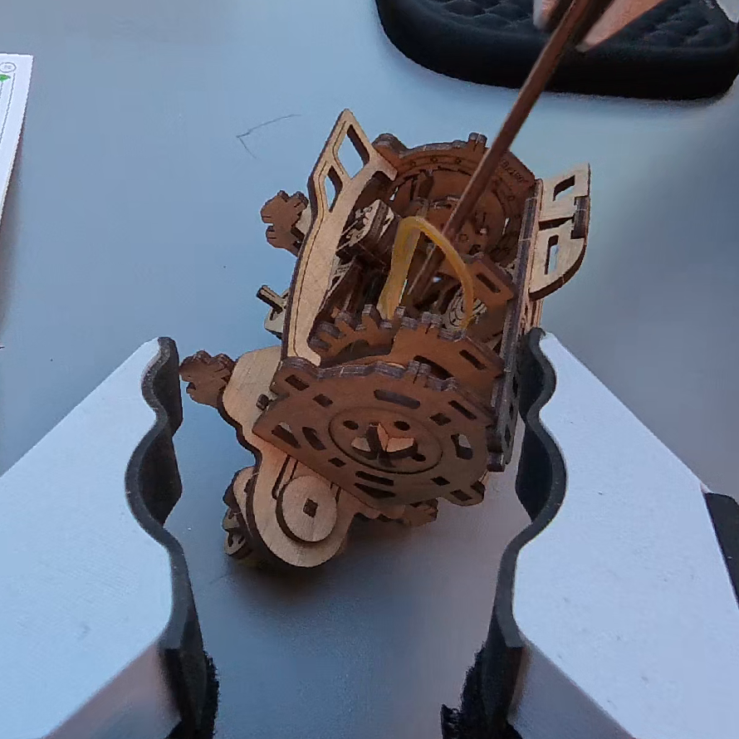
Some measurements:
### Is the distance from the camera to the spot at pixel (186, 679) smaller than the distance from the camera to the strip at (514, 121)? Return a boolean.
True

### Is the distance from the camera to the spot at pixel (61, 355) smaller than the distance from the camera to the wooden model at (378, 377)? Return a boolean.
False

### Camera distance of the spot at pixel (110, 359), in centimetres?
Close to 20 centimetres.

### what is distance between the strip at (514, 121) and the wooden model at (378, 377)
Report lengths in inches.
About 2 inches.

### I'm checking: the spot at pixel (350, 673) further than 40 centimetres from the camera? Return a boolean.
False

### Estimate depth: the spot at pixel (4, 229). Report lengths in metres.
Roughly 0.22 metres from the viewpoint.

